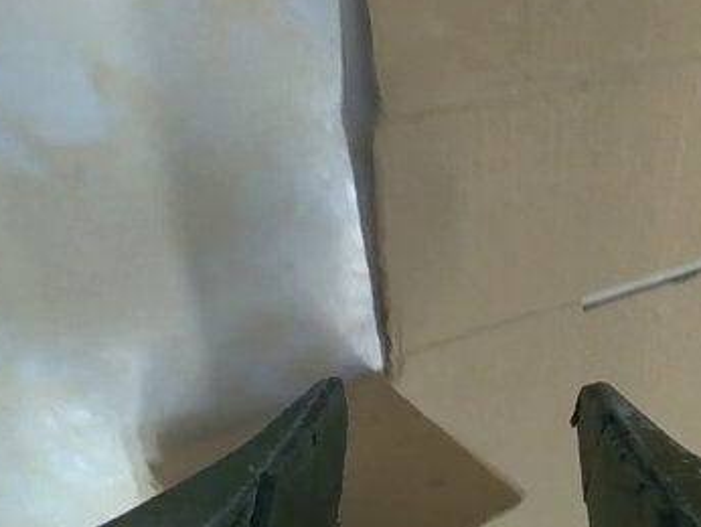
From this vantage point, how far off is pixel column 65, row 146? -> The camera is 6.1 in from pixel column 65, row 146.
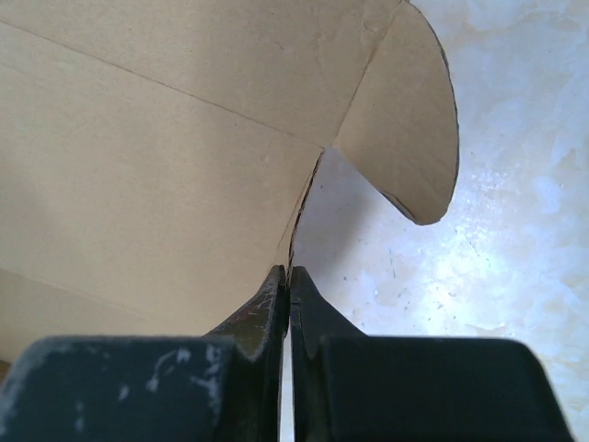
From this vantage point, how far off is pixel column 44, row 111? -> The camera is 8.2 in from pixel column 44, row 111.
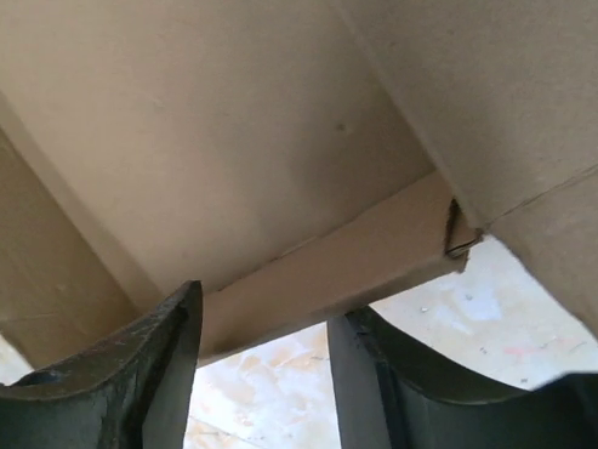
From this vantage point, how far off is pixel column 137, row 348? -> The camera is 3.6 in from pixel column 137, row 348.
